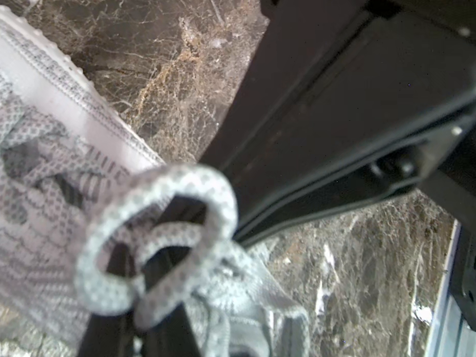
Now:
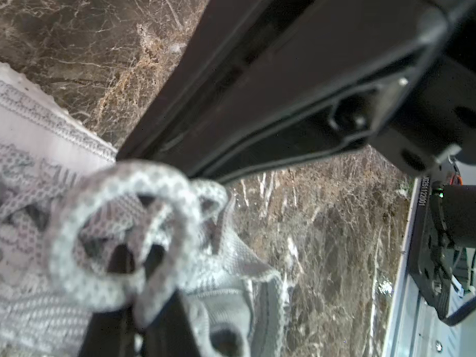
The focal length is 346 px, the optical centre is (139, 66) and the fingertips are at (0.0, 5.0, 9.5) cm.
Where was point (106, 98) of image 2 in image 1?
[147, 89]
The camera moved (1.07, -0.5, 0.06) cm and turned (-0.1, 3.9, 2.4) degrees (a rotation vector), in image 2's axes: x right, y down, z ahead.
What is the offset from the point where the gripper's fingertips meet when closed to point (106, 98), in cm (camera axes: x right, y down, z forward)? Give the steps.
Same point in image 1: (147, 89)
Lens distortion: small
With the camera's turn undone = (147, 89) rotated by (0.1, -3.9, -2.4) degrees = (124, 89)
Shift in x = 124 - 106 = 18 px
Pixels from centre = 124 - 139 = -15 px
Depth = (focal length · move right - pixels from centre · move ahead) / shift = (346 · 1.07 - (-15) · 0.06) / 18 = (370.22 - (-0.9)) / 18 = 371.12 / 18 = 20.6 cm
Right of the camera = (x - centre x) · depth / focal length = (106 - 139) · 20.6 / 346 = -2.0 cm
Down from the camera = (y - centre y) · depth / focal length = (98 - 66) · 20.6 / 346 = 1.9 cm
From the fingertips = (right, down, depth) - fingertips = (-2.0, 1.9, 20.6) - (0.0, 5.0, 9.5) = (-2.0, -3.1, 11.1) cm
Would closing now pinch that exact spot? no
